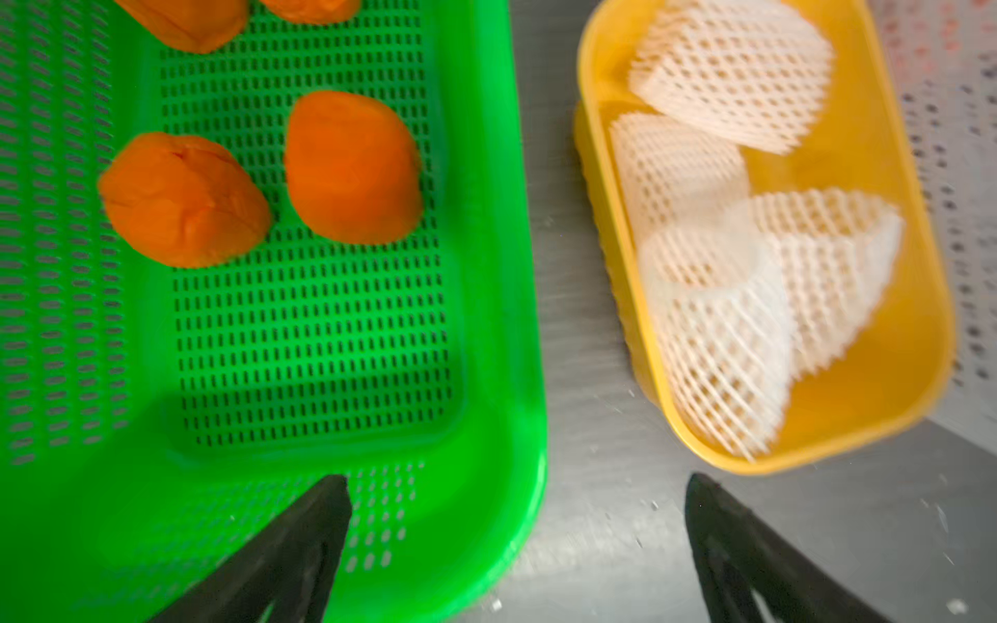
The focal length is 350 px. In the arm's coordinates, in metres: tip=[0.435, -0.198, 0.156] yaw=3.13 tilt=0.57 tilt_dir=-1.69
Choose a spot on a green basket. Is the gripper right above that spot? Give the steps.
Green basket: pixel (507, 270)
Where the gripper would land: (500, 445)
Gap right in the picture ~ 0.002 m
Gap up in the picture ~ 0.063 m
Picture right, in the arm's axes = (cos(yaw), sin(yaw)) = (cos(3.13), sin(3.13)) = (-1.000, 0.012)
Picture up, in the arm's axes = (-sin(yaw), cos(yaw)) = (-0.012, -1.000)
Move = gap right * picture right + gap up * picture up = 0.002 * (-1.000, 0.012) + 0.063 * (-0.012, -1.000) = (-0.003, -0.063) m
Target = tip + move = (0.435, -0.198) + (-0.003, -0.063) = (0.432, -0.261) m
Distance to move = sqrt((-0.003)**2 + (-0.063)**2) = 0.063 m
Lined up (within 0.02 m)? 0.063 >= 0.02, so no
